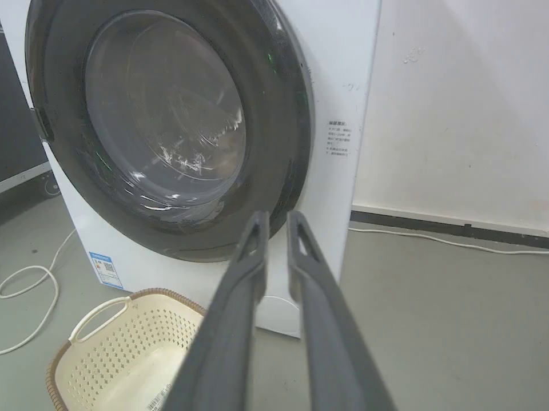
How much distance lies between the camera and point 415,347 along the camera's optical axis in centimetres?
61.8

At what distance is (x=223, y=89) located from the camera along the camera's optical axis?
1.361ft

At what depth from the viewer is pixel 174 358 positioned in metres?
0.591

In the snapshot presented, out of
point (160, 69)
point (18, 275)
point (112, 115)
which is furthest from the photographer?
point (18, 275)

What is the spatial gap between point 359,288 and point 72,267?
2.847 ft

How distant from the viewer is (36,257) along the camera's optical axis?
2.931 feet

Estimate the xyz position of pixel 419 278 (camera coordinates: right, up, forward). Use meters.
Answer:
(0.414, -0.209, 0.799)

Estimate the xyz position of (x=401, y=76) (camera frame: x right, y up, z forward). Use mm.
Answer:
(355, 364, 777)

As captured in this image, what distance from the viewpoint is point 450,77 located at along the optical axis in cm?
74.6

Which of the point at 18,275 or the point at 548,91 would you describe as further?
the point at 18,275

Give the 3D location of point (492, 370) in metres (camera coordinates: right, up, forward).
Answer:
(0.455, -0.347, 0.568)

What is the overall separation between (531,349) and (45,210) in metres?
1.688

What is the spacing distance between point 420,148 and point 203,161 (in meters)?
0.681

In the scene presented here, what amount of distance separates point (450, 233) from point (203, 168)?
2.829 ft

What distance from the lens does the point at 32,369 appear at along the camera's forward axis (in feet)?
1.871

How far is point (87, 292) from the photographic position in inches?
29.82

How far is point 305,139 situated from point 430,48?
64.4 cm

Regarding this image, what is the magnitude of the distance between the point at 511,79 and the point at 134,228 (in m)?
0.985

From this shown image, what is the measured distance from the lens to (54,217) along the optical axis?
1112 mm

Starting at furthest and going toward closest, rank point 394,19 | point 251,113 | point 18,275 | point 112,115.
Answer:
point 18,275 → point 394,19 → point 112,115 → point 251,113

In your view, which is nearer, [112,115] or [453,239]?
[112,115]

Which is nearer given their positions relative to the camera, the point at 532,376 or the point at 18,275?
the point at 532,376

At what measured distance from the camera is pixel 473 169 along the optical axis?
2.749ft
